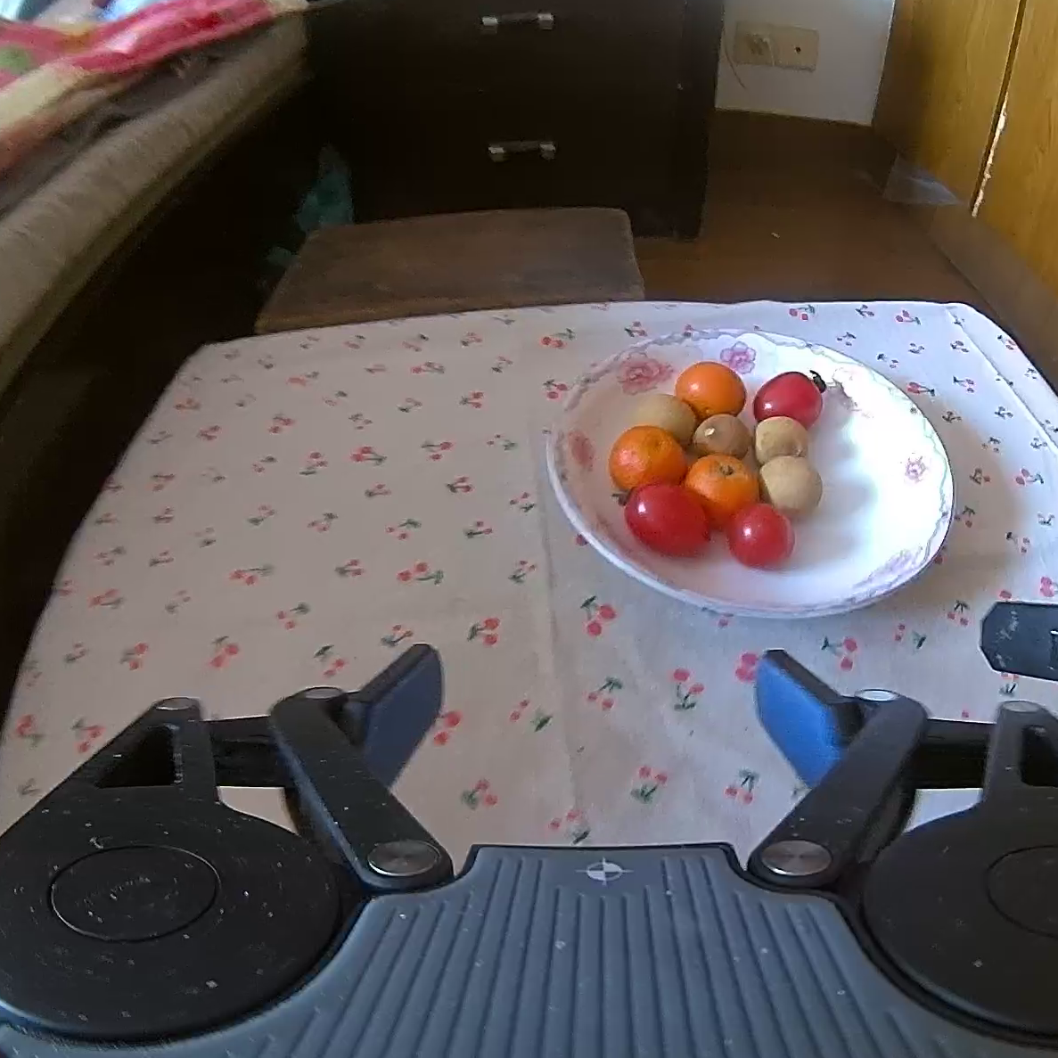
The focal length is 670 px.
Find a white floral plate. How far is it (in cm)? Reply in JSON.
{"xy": [880, 521], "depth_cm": 29.0}
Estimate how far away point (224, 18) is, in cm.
45.5
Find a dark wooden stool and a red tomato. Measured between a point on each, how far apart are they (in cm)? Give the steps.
Dark wooden stool: at (483, 260), depth ≈ 46.7 cm
Red tomato: at (667, 518), depth ≈ 27.0 cm
Offset across the image ≈ 22.0 cm
Depth offset = 46.7 - 27.0 = 19.7 cm
Straight-line distance = √(offset across the image² + depth offset²) = √(22.0² + 19.7²) = 29.5 cm
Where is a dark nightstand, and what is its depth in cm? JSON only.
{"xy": [548, 67], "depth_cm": 77.0}
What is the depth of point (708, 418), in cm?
32.1
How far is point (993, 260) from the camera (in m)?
0.89
